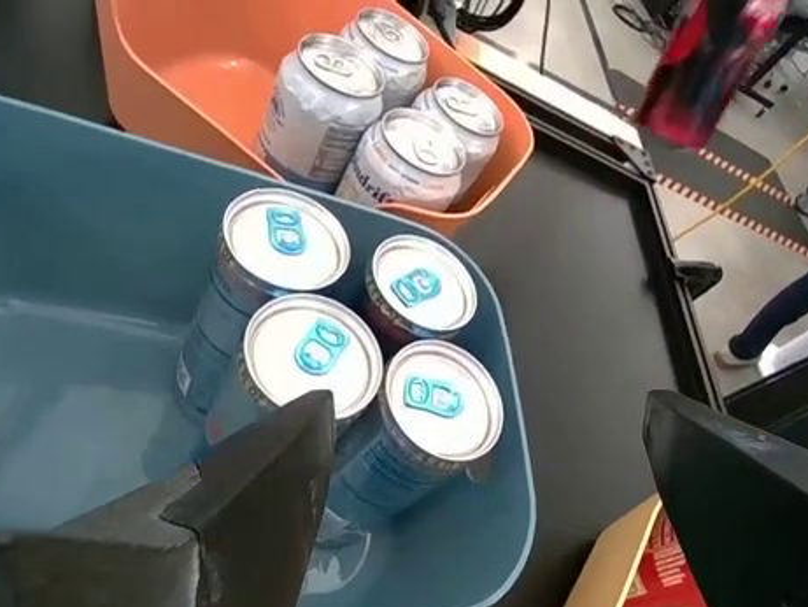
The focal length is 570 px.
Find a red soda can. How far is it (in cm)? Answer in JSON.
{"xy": [726, 28], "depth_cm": 39.4}
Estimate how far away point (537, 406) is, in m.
0.436
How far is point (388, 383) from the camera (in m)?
0.212
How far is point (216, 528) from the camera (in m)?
0.062
